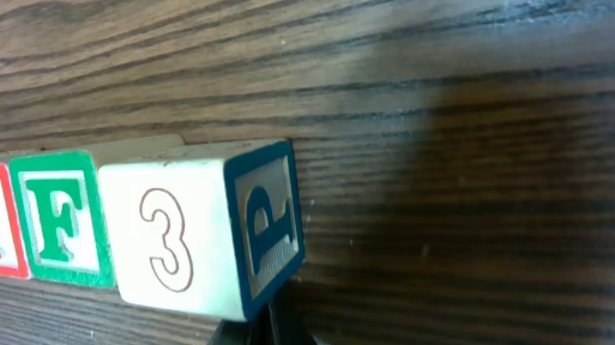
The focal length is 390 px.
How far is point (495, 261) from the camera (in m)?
0.075
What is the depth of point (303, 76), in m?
0.086
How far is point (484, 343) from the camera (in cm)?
7.8
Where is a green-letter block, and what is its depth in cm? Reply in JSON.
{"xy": [54, 176], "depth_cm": 8.2}
